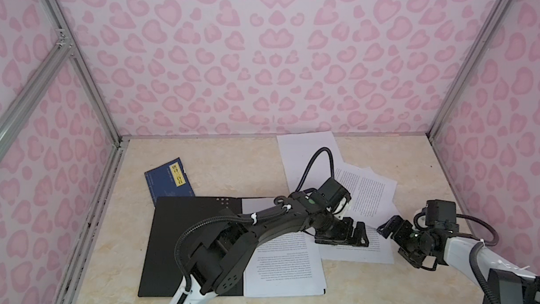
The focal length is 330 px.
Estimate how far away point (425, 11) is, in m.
0.918
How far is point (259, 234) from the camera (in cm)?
59.9
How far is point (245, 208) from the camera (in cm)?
102.8
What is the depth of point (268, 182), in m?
1.106
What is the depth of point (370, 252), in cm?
94.6
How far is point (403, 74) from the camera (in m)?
1.072
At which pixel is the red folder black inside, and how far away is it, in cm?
(171, 210), 104.2 cm
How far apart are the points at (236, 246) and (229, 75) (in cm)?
66.9
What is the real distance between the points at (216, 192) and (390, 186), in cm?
56.9
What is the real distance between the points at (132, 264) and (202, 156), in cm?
43.2
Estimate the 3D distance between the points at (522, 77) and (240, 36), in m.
0.762
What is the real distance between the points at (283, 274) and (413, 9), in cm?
81.2
